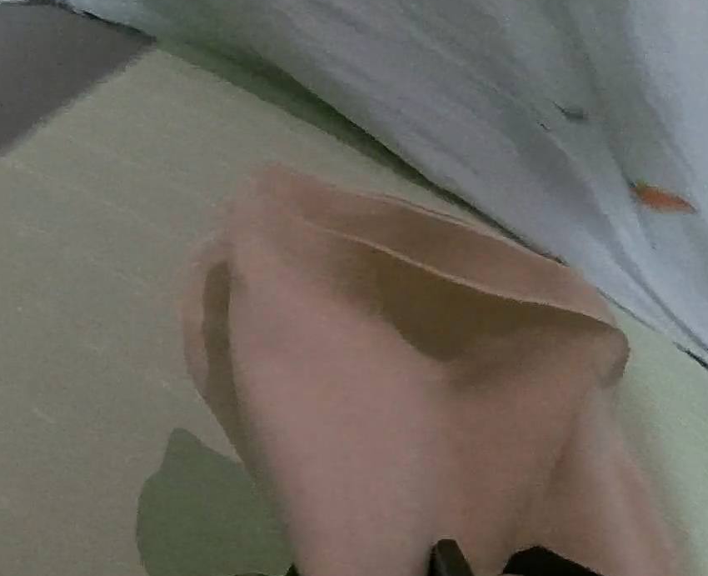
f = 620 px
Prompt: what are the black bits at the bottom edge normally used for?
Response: gripping and picking things up

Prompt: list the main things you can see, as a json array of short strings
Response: ["pink cloth", "pale fabric with an orange carrot-like print", "light greenish surface", "dark gripper tips"]

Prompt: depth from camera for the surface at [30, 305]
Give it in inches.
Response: The camera is 10.9 inches from the surface at [30, 305].

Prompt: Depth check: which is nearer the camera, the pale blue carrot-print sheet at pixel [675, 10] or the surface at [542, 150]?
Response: The pale blue carrot-print sheet at pixel [675, 10] is nearer.

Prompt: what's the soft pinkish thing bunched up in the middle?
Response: a piece of pink cloth

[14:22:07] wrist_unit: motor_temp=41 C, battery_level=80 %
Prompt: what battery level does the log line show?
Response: the log shows a battery level of 80 %.

